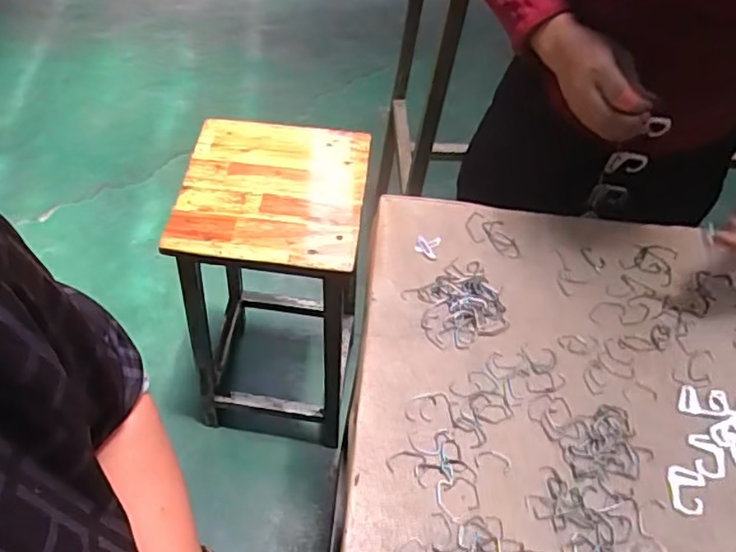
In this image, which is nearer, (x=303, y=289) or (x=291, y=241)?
(x=291, y=241)

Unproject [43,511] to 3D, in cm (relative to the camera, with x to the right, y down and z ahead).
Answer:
(-14.0, 10.1, 24.2)

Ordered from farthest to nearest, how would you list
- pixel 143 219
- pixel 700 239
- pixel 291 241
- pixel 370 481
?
pixel 143 219, pixel 291 241, pixel 700 239, pixel 370 481

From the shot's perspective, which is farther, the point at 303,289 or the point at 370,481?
the point at 303,289

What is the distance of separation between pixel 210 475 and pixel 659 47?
1122mm

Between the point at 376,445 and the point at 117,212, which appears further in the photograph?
the point at 117,212

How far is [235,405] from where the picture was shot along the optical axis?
4.238 ft

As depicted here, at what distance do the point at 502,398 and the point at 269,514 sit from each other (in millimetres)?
848

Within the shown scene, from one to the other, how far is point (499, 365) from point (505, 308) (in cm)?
7.4

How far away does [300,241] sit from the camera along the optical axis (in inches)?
36.57

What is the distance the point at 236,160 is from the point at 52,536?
33.34 inches

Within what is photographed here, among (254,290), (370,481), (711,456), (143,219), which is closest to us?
(370,481)

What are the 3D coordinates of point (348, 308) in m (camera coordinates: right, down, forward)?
(-0.050, 0.080, 1.464)

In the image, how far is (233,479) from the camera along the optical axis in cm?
131.6

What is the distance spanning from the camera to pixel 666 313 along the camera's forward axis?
70.2 cm

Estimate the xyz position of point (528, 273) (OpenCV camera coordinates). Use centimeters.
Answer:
(17.6, 0.0, 72.0)

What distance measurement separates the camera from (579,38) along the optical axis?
69.2 cm

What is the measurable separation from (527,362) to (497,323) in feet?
0.17

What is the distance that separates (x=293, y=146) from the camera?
3.459 feet

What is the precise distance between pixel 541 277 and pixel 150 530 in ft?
1.68

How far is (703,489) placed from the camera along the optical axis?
57.7cm

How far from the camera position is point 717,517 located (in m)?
0.56

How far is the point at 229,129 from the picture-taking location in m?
1.05
